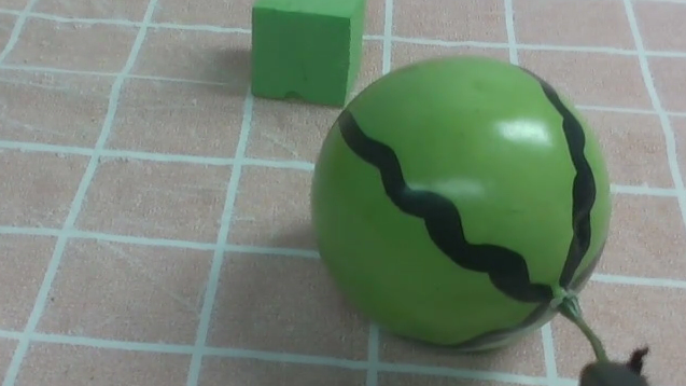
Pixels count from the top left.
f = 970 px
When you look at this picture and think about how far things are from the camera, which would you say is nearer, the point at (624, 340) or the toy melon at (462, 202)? The toy melon at (462, 202)
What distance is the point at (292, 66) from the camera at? 34.3 cm
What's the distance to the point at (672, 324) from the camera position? 28.7 cm
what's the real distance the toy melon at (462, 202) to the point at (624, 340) 8.6 cm
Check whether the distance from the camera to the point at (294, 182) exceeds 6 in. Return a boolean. True
